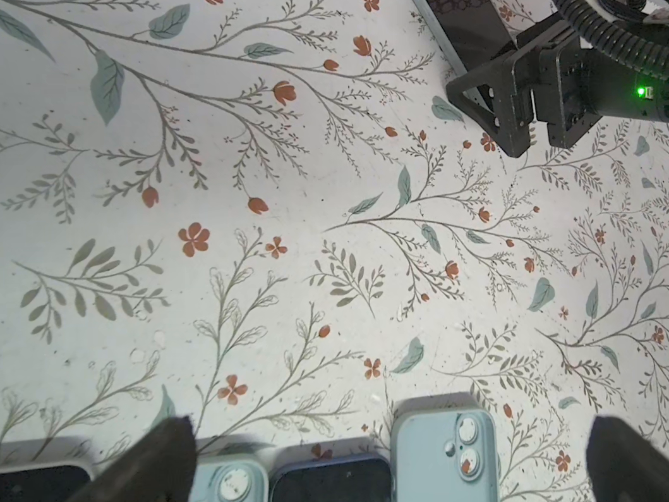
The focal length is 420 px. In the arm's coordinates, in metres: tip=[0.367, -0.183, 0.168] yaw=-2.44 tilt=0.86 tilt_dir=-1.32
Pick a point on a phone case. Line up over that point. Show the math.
Phone case: at (446, 461)
Going straight down, the gripper lands at: (252, 378)
Error right in the picture: about 0.127 m
Error up in the picture: about -0.053 m
Picture right, in the arm's axes = (cos(yaw), sin(yaw)) = (cos(-2.44), sin(-2.44)) = (-0.764, -0.645)
Picture up, in the arm's axes = (-sin(yaw), cos(yaw)) = (0.645, -0.764)
Move = error right * picture right + error up * picture up = 0.127 * (-0.764, -0.645) + (-0.053) * (0.645, -0.764) = (-0.131, -0.041) m
Goal = tip + move = (0.367, -0.183) + (-0.131, -0.041) = (0.236, -0.224) m
Distance to move = sqrt((-0.131)^2 + (-0.041)^2) = 0.137 m
Lined up before moving (within 0.02 m)? 0.137 >= 0.02, so no
